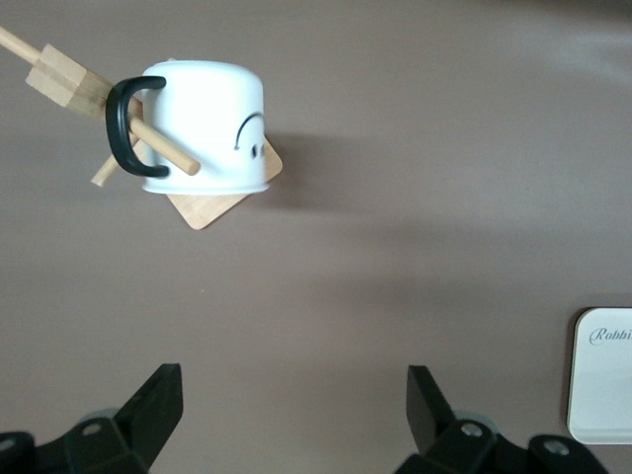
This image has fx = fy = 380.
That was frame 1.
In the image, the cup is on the left.
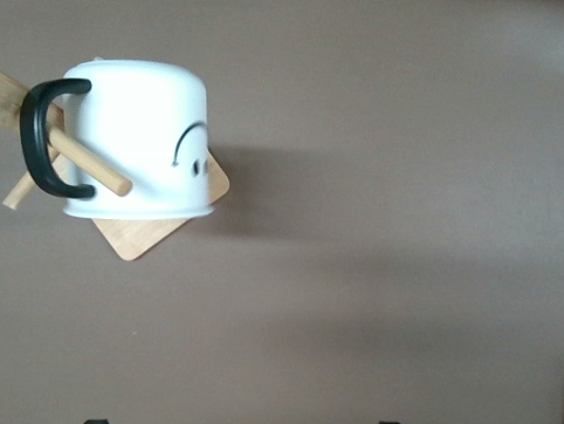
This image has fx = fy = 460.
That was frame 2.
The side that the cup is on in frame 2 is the left.
